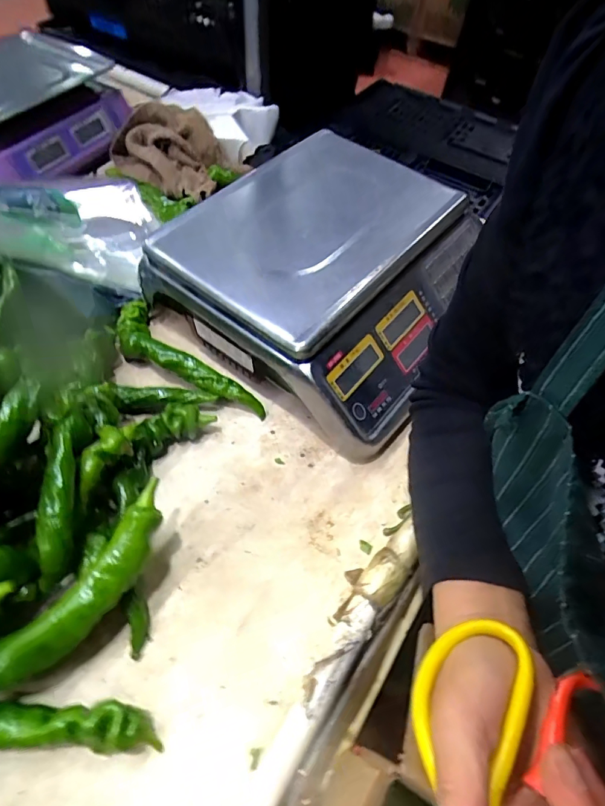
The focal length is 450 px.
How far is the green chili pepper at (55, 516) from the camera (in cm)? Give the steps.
Opposite edges: (60, 424), (52, 589)
Actual size ≈ 13.4 cm
Size in the image = √((60 - 52)² + (589 - 424)²) = 165 px
Distance from the camera = focal length · actual size / size in the image = 450 · 13.4 / 165 = 36.5 cm
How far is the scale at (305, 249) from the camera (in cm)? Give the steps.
Opposite edges: (482, 117), (340, 456)
Actual size ≈ 43.9 cm
Size in the image = √((482 - 340)² + (456 - 117)²) = 368 px
Distance from the camera = focal length · actual size / size in the image = 450 · 43.9 / 368 = 53.7 cm
